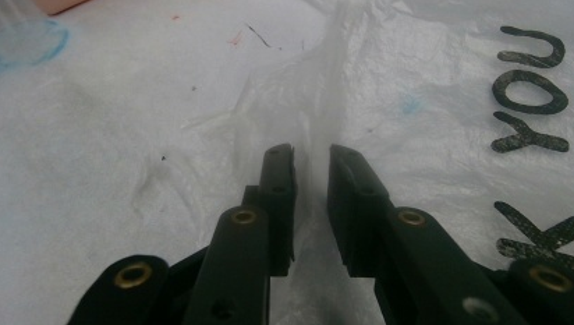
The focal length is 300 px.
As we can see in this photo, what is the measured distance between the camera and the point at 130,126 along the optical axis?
0.441 feet

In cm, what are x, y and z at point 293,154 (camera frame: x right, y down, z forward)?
(0.2, -0.3, 9.9)

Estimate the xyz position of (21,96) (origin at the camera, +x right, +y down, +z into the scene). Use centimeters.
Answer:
(-13.1, -3.2, 14.8)

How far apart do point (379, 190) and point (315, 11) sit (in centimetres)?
13.0

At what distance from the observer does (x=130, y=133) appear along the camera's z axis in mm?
132

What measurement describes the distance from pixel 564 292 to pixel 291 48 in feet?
0.450

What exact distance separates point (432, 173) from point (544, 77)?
75mm

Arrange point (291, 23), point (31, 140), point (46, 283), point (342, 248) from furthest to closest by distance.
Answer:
point (291, 23)
point (31, 140)
point (46, 283)
point (342, 248)

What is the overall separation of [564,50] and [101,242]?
0.213m

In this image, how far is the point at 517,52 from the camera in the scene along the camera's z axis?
0.141 m

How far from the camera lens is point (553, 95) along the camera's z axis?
12.8 centimetres

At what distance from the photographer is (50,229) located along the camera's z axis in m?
0.111

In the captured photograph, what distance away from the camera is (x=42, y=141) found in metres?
0.133

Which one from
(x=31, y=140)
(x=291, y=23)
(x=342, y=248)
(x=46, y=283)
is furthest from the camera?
(x=291, y=23)

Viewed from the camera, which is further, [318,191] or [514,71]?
[514,71]

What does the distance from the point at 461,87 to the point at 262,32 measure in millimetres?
101

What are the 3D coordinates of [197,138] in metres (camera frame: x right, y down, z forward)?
(-0.038, -0.010, 0.128)

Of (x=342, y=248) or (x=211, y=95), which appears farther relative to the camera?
(x=211, y=95)

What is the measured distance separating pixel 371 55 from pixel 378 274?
0.362ft

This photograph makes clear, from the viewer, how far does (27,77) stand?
0.155 metres

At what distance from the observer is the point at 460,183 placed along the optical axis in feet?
0.364

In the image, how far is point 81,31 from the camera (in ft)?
0.565

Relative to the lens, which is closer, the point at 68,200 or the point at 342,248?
the point at 342,248
